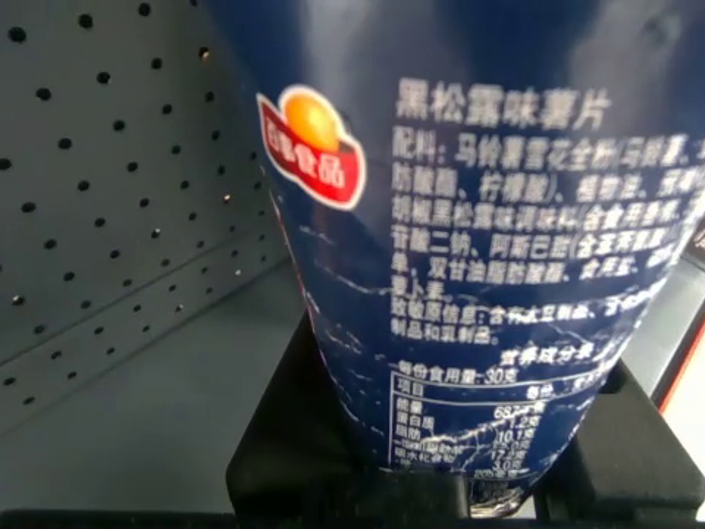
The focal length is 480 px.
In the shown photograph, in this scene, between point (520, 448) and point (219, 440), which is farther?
point (219, 440)

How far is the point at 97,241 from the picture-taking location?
27.1 centimetres

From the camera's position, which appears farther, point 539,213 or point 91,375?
point 91,375

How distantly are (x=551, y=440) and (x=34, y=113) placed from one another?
0.234m

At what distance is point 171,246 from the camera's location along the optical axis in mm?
309

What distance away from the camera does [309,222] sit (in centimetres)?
4.7

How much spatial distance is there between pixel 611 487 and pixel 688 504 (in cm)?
1.0

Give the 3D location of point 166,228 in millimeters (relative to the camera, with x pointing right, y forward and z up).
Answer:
(-108, 298, 21)

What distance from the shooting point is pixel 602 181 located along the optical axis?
0.117ft

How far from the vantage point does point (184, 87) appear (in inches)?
9.96

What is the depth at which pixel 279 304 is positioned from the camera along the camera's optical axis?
382 millimetres

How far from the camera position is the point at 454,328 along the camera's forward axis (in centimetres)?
4.7

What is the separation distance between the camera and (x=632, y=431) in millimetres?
69

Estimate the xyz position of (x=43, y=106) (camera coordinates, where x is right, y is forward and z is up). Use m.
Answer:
(-0.127, 0.214, 0.065)

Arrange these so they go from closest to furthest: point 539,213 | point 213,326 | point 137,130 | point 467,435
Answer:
point 539,213
point 467,435
point 137,130
point 213,326

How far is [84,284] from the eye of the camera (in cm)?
28.1

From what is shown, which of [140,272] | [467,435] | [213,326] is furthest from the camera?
[213,326]

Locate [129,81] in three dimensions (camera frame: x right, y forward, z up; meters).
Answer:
(-0.100, 0.233, 0.083)

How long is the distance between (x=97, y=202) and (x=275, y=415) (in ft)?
0.724

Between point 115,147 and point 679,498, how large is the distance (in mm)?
259

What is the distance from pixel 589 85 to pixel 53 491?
34.0 centimetres

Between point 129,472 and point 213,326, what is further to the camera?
point 213,326
